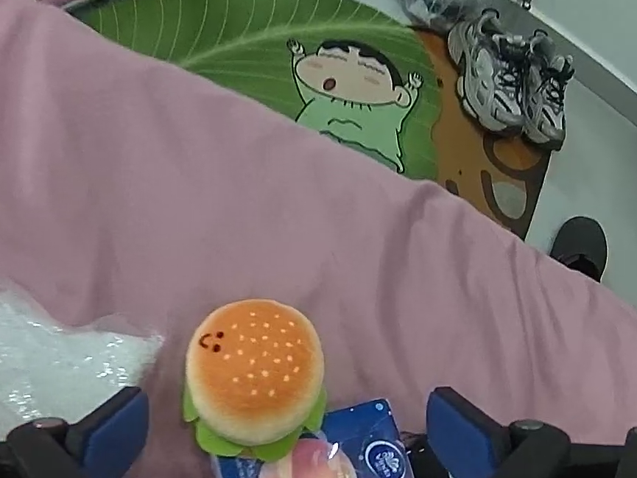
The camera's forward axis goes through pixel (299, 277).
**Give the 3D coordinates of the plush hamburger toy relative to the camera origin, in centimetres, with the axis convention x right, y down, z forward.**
(-1.0, 3.0, 17.5)

